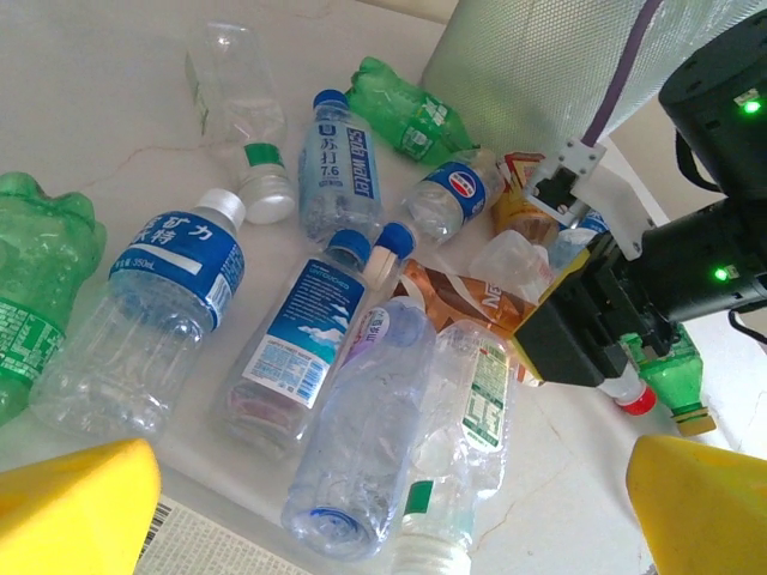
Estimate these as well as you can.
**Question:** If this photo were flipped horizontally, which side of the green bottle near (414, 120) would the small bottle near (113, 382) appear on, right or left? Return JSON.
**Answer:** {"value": "right"}

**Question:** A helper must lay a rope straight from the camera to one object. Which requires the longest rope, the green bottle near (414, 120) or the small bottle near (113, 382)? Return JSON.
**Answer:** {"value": "the green bottle"}

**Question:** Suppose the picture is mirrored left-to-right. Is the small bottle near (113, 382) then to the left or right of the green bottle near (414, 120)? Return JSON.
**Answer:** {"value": "right"}

